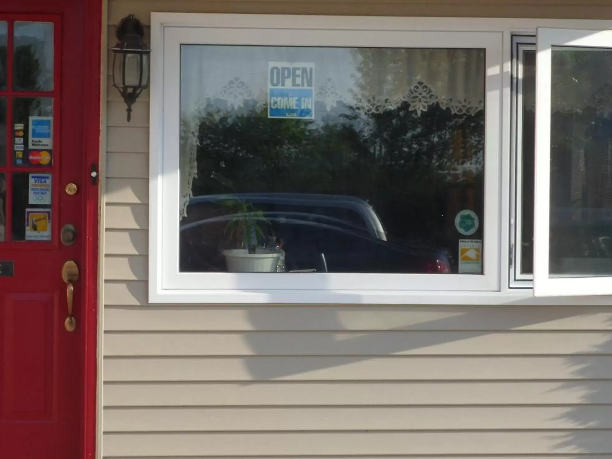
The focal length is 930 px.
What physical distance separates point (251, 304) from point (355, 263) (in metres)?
0.51

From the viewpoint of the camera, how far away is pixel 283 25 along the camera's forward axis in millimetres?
4082

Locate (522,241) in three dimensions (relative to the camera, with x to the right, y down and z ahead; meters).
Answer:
(0.98, 0.06, 4.24)

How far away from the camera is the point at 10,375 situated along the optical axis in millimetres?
4121

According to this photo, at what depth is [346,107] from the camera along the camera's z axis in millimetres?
4213

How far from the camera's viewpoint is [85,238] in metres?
4.03

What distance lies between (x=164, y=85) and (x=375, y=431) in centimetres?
180

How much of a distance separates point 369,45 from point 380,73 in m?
0.14

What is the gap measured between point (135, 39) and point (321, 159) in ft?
3.22

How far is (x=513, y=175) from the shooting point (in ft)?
13.8

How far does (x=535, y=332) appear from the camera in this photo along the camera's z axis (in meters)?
4.23

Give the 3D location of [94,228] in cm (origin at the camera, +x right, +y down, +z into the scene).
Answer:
(-92, 0, 401)

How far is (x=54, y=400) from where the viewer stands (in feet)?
13.6

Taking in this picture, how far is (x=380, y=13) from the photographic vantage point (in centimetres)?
412

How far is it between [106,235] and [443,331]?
1.56 metres

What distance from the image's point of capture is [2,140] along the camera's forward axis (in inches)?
160

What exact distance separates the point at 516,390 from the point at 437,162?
3.57ft

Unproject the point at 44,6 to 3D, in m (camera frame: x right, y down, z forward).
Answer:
(-1.16, -0.99, 4.06)
